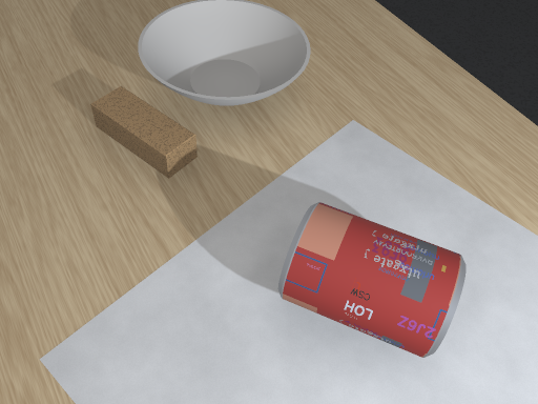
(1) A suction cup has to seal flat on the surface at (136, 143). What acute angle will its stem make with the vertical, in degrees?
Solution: 89°.
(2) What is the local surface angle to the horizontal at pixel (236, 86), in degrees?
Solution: 0°.
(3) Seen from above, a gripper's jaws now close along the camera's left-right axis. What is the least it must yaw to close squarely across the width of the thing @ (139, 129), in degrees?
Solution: 55°.
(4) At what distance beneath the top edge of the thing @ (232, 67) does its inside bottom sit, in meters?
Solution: 0.043 m.
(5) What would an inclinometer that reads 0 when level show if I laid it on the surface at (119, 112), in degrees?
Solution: 0°.
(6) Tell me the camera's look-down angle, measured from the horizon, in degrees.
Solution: 51°.
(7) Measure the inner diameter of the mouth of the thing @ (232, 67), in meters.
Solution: 0.159 m.
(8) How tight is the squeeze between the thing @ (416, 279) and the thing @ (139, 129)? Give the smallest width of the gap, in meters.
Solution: 0.132 m.
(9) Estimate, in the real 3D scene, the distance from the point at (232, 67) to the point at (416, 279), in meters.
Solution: 0.324 m.
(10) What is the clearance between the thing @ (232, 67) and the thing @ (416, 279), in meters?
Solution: 0.128 m.
